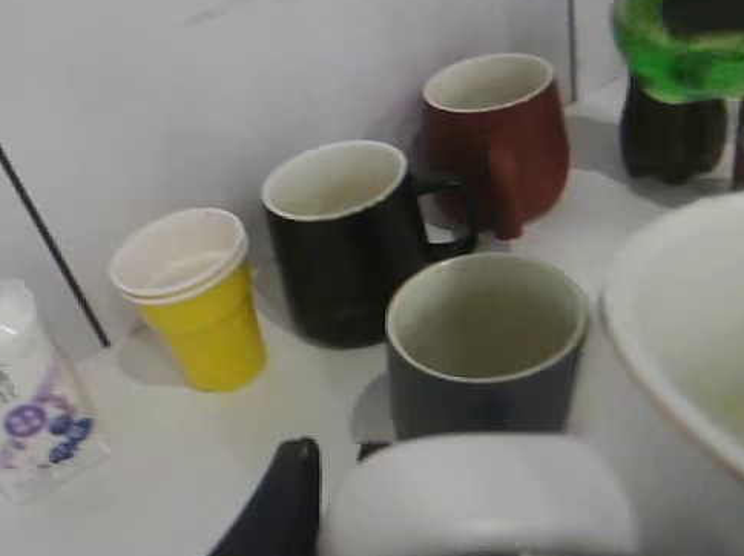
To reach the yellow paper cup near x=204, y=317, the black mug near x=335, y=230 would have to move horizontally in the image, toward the left.
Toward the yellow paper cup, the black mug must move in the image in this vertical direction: down.
